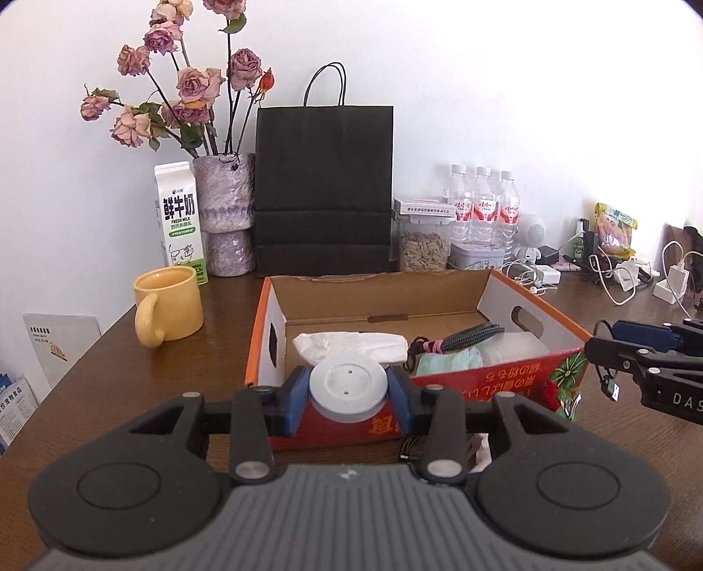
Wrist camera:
From the lens, the point at (196, 333) is about 411 mm away.
The camera sees the point at (624, 197) at a depth of 702 mm.
Between the point at (338, 343) and the point at (481, 247), the one that comes first in depth is the point at (338, 343).
The point at (481, 247) lies at a distance from the point at (278, 449) of about 544 mm.
